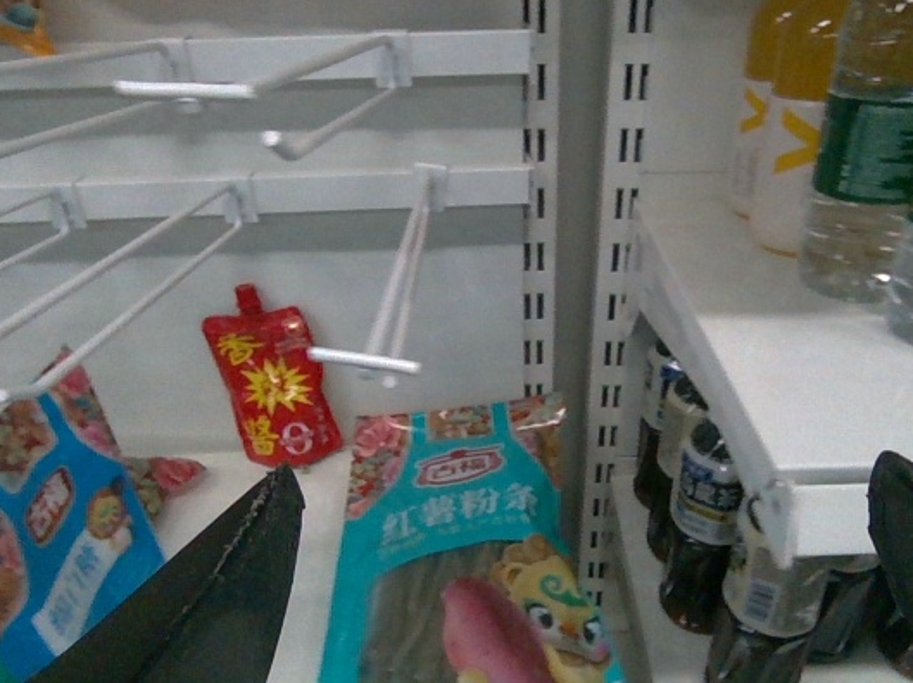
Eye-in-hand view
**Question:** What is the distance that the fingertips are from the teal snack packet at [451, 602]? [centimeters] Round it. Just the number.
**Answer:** 39

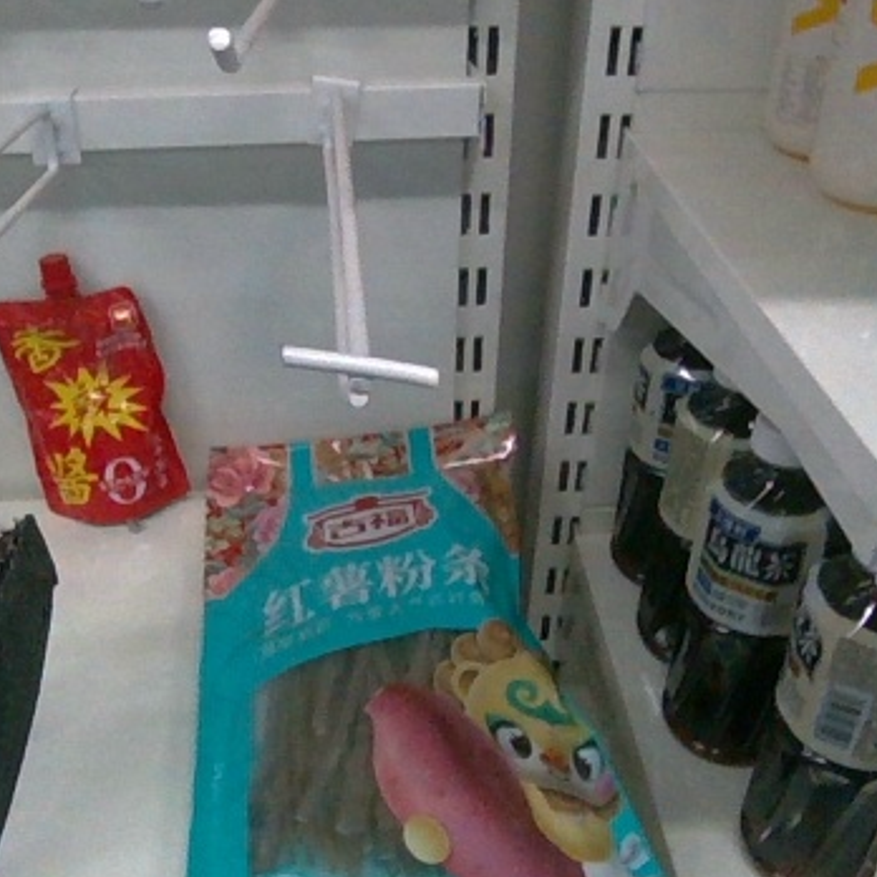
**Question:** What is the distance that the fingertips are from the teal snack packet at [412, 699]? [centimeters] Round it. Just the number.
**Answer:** 39

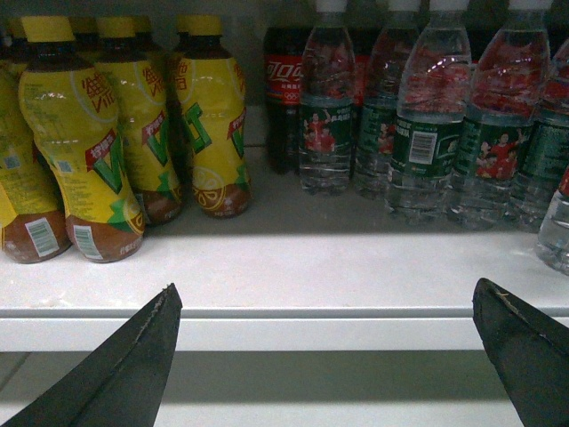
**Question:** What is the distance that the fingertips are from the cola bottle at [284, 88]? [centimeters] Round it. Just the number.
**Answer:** 40

